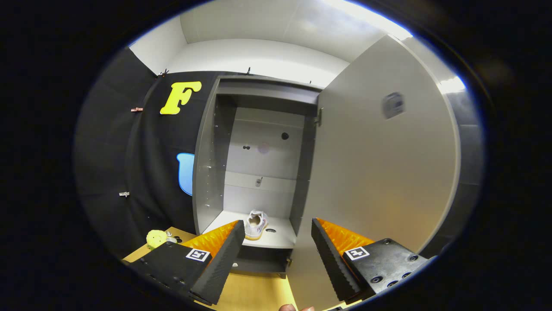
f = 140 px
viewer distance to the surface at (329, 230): 10.7cm
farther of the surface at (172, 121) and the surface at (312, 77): The surface at (312, 77)
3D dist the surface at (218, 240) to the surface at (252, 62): 122.3cm
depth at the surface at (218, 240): 9.0cm
